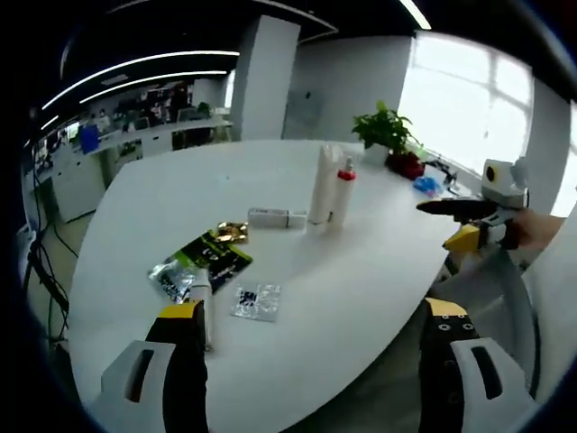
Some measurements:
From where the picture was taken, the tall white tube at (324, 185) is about 12.7in away.
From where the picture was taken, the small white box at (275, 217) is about 15.0in away.
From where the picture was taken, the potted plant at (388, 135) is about 33.3in away.
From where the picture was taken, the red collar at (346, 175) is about 13.7in away.
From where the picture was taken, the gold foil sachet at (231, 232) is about 13.9in away.
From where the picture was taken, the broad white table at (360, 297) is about 10.8in away.
